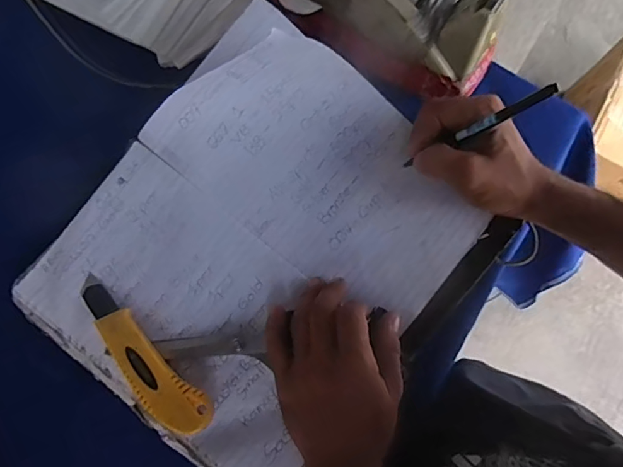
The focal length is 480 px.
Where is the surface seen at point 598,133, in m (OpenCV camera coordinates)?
(0.672, -0.231, 1.178)

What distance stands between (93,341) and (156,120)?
0.195 metres

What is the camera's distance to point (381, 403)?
33.8 centimetres

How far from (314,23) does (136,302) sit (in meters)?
0.297

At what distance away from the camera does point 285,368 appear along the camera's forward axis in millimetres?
362

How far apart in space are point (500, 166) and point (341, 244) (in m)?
0.138

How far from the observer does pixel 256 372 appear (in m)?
0.387

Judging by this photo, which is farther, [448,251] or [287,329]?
[448,251]

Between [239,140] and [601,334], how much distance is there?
131.1 centimetres

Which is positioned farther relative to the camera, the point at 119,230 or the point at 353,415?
the point at 119,230

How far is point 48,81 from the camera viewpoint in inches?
26.87

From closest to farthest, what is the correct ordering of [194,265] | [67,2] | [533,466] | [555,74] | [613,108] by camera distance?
[533,466] → [194,265] → [67,2] → [613,108] → [555,74]

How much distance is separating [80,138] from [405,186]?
523mm

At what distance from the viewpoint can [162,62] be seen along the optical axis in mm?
468

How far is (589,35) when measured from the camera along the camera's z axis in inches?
62.75

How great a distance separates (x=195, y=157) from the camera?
422 millimetres

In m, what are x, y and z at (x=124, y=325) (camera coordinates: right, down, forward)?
(-0.151, 0.075, 0.378)

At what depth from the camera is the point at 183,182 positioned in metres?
0.421

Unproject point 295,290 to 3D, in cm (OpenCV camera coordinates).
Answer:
(-1.4, 4.9, 40.0)

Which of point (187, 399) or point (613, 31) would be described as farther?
point (613, 31)

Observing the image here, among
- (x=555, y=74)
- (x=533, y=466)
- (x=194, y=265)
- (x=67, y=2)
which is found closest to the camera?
(x=533, y=466)

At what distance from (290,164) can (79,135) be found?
0.441m

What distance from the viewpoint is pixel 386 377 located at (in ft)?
1.155
